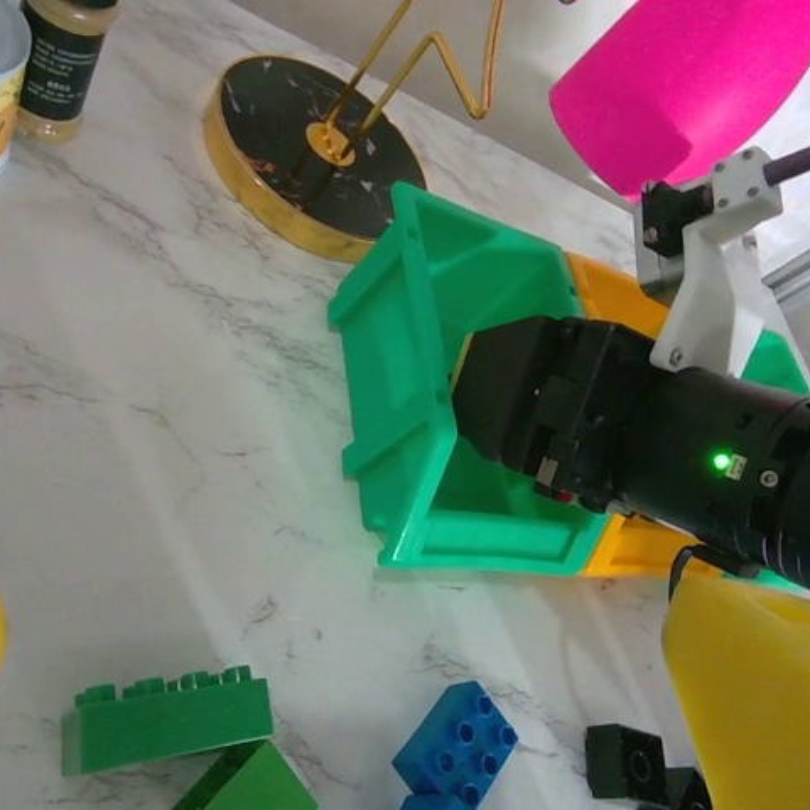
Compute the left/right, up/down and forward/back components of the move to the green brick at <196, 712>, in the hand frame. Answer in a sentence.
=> For the tool tip to get to the green brick at <196, 712>, move it 4.5 cm to the left, 12.1 cm down and 6.8 cm forward.
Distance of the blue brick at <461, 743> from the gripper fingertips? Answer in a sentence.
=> The Euclidean distance from the gripper fingertips to the blue brick at <461, 743> is 21.1 cm.
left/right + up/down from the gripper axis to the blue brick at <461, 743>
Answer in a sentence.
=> To line the gripper up with the blue brick at <461, 743> in its own frame, it should move 5.2 cm to the right and 18.0 cm down.
